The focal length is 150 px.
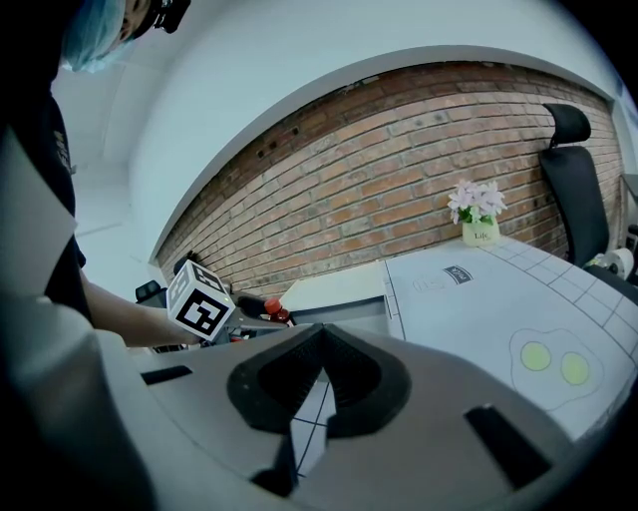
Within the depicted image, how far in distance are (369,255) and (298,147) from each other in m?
0.53

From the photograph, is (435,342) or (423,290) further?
(423,290)

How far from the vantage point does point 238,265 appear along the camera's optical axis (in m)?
0.86

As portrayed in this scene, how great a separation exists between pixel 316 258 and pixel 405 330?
0.48m

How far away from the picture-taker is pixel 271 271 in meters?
0.78

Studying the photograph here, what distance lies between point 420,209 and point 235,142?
2.585 ft

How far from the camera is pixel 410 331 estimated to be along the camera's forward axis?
8.68 inches

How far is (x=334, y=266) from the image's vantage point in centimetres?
65.0

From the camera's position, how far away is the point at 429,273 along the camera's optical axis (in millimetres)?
353

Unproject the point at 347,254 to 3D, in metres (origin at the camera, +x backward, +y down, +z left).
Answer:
(-0.614, 0.007, -0.105)

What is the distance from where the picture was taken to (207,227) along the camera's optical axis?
86.5cm

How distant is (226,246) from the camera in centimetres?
84.5

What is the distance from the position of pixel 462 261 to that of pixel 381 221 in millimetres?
302

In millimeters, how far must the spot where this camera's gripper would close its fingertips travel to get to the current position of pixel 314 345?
18

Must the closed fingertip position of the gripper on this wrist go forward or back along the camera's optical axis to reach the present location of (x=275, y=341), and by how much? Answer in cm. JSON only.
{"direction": "back", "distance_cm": 2.9}

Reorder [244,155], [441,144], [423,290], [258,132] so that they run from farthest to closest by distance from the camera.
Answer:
[244,155], [258,132], [441,144], [423,290]

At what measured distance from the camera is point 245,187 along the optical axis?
0.68m

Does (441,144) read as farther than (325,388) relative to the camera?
Yes

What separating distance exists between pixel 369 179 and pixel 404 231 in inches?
9.09

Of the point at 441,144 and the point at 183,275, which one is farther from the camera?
the point at 441,144

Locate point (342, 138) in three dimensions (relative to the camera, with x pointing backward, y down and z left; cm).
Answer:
(-48.9, -43.1, -7.7)

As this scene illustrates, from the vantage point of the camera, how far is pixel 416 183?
457mm

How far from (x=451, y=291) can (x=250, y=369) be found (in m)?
0.36

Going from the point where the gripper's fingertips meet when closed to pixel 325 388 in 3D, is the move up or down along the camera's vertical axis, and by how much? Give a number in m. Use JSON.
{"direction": "down", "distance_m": 0.145}

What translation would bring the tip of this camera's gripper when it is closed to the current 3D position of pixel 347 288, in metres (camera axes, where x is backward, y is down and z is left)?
(-0.200, 0.023, -0.060)

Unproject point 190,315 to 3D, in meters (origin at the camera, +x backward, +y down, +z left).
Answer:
(-0.144, 0.079, 0.163)

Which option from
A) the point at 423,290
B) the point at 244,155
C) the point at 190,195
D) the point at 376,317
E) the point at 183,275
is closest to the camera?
the point at 183,275
